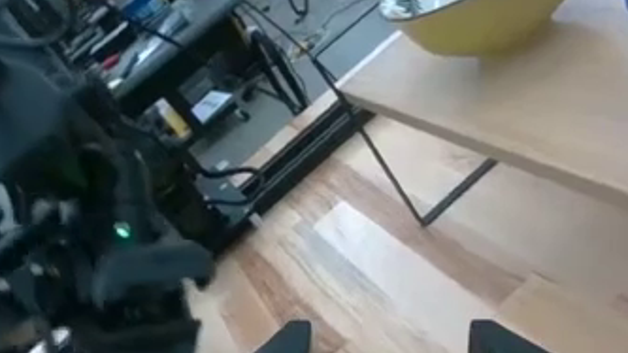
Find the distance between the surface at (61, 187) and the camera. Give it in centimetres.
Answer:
33.3 centimetres
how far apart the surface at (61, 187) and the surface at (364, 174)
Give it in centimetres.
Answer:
38.8 centimetres
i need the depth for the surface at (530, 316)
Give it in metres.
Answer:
0.391 metres
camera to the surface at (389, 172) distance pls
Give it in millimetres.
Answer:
592 millimetres
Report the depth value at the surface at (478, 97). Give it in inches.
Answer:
13.3 inches
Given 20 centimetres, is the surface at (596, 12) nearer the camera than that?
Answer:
no
